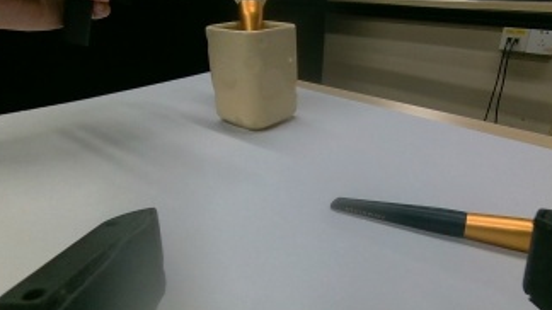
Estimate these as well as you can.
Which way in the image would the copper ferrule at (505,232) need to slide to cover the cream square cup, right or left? left
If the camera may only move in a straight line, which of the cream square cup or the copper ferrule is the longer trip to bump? the cream square cup
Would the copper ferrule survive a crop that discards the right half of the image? no
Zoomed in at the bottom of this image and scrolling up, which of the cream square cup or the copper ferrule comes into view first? the copper ferrule
